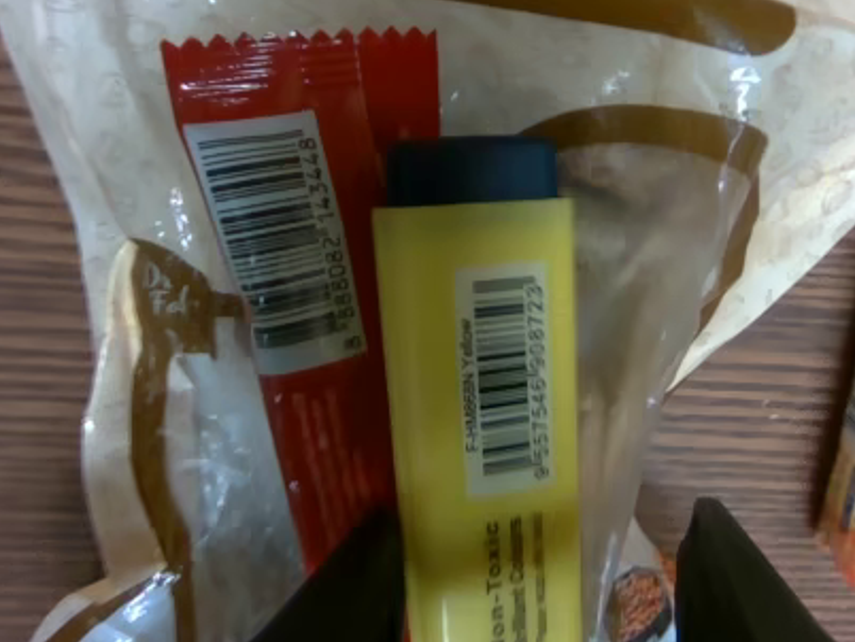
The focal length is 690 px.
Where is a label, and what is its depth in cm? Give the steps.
Location: (256, 156)
Opposite edges: (248, 120), (312, 367)
Apparent span = √((312 - 248)² + (367 - 120)²) = 255 px
True span ≈ 3.3 cm
Distance from the camera = focal length × true span / apparent span = 690 × 3.3 / 255 = 8.9 cm
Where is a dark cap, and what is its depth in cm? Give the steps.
Location: (449, 171)
Opposite edges: (388, 174), (556, 165)
Apparent span = √((556 - 388)² + (174 - 165)²) = 168 px
True span ≈ 2.1 cm
Distance from the camera = focal length × true span / apparent span = 690 × 2.1 / 168 = 8.6 cm
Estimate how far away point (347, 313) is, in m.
0.094
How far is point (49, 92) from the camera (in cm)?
9.9
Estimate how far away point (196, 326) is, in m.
0.108
